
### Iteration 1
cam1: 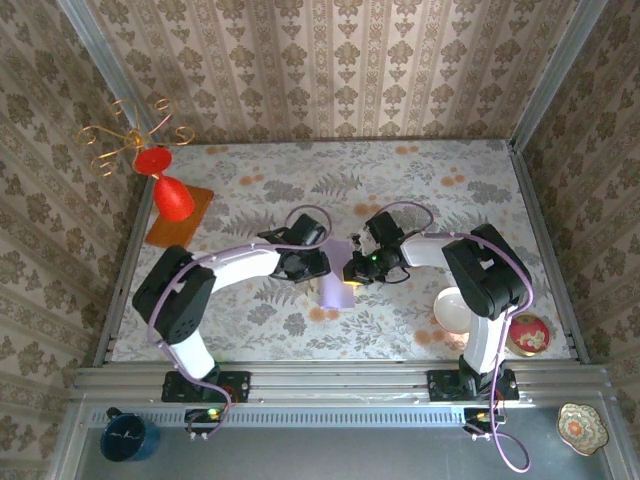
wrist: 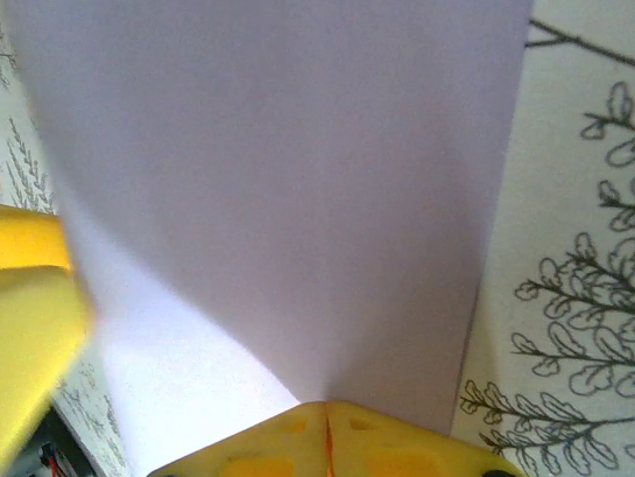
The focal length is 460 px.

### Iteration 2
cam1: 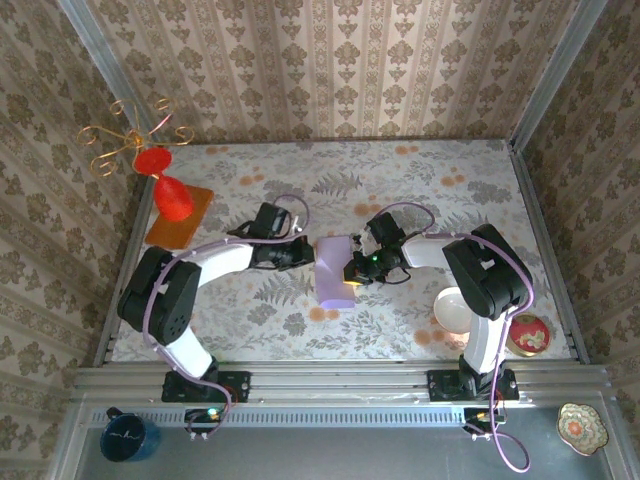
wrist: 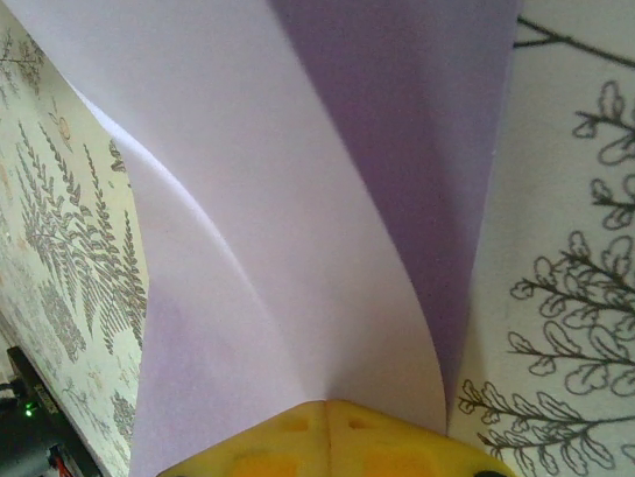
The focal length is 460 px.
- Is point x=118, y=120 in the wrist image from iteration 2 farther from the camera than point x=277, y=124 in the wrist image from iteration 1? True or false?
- true
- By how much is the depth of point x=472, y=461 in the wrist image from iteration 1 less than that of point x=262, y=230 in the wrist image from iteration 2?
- 0.9 in
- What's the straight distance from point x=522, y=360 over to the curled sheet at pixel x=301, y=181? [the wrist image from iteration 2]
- 1.7 in
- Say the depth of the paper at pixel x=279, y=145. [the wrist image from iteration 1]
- 3.1 in
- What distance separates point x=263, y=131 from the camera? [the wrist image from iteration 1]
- 3.1 in
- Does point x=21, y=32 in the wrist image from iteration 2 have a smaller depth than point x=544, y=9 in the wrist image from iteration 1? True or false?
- false
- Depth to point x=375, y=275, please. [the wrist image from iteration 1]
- 2.8 in
